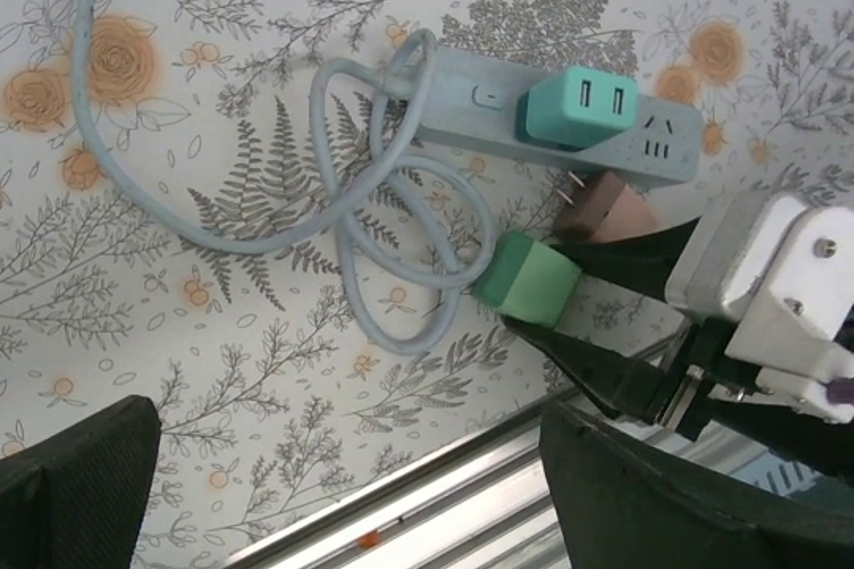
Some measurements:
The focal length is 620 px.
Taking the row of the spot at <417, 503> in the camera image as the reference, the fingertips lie above it.
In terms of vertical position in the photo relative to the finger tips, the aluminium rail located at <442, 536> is further down.
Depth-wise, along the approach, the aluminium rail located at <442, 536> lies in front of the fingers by 2.2 in.
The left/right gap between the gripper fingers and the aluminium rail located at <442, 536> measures 2.2 in to the right.
